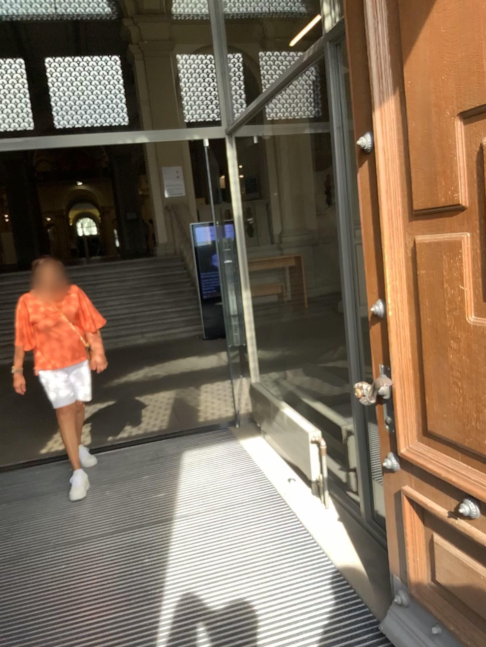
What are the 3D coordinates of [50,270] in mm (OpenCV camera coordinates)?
(-1226, -295, 3490)

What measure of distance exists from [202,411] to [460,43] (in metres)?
3.92

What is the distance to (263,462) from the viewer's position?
11.8 ft

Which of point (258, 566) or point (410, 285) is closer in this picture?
point (410, 285)

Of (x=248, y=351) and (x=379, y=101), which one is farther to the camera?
(x=248, y=351)

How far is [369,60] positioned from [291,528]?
2209mm

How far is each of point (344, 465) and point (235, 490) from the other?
67cm

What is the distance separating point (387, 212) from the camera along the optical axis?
5.31 feet

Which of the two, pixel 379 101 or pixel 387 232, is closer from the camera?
pixel 379 101

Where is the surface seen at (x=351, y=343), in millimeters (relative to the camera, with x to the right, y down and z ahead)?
(477, 119, 2361)

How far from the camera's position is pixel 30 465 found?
407cm

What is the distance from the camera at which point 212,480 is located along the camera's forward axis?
3479 mm

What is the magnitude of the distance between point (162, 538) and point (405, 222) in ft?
6.95

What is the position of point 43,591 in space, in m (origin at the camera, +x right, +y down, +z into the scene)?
(-0.91, 1.26, 2.49)

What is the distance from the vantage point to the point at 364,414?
2.69 meters

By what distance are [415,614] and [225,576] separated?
926 mm

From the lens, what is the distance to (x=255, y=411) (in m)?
4.67

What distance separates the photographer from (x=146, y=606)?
2311mm

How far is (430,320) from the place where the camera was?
151 centimetres

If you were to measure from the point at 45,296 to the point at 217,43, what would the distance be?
2.27 meters

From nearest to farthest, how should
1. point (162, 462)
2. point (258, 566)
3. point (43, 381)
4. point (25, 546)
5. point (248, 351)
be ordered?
1. point (258, 566)
2. point (25, 546)
3. point (43, 381)
4. point (162, 462)
5. point (248, 351)

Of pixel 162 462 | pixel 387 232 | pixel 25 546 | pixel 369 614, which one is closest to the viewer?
pixel 387 232

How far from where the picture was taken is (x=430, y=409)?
1.58 m
